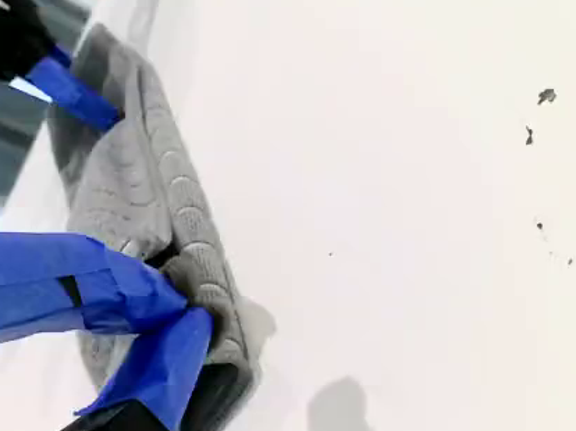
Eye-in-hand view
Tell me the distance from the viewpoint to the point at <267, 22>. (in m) About 0.259 m
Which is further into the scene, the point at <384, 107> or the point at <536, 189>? The point at <384, 107>
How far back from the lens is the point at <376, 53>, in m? About 0.190 m
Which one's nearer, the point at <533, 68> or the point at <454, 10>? The point at <533, 68>
